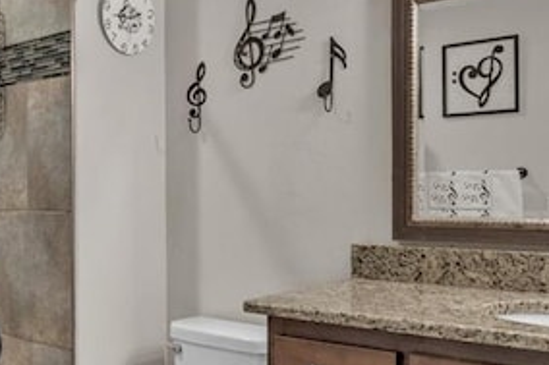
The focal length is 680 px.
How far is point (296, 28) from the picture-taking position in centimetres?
219

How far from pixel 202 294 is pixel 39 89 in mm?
927

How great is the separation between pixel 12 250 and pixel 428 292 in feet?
4.88

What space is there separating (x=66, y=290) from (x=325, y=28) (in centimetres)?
120

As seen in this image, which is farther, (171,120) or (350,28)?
(171,120)

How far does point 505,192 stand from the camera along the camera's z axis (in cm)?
182

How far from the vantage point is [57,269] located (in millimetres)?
2241

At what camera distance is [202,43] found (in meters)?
2.43

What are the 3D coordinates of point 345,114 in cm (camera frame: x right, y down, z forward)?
(21, -20, 209)

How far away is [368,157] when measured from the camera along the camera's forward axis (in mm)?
2044

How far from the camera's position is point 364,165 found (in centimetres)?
205

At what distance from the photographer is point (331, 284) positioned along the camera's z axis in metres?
1.85

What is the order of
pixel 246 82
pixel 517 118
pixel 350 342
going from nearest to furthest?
pixel 350 342 → pixel 517 118 → pixel 246 82

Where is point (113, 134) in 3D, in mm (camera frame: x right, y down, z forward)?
(-571, -170, 2347)

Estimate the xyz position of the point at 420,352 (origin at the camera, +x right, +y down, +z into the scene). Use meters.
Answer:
(0.28, 0.34, 1.34)

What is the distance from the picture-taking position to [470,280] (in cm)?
183

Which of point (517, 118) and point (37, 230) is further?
point (37, 230)

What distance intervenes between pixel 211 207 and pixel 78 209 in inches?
18.5

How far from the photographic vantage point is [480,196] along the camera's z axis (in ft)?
6.08

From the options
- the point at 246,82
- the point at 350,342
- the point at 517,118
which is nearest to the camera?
the point at 350,342

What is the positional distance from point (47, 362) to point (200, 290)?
0.59 meters

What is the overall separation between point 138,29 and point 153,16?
11 cm

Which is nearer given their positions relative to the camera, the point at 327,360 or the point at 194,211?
the point at 327,360
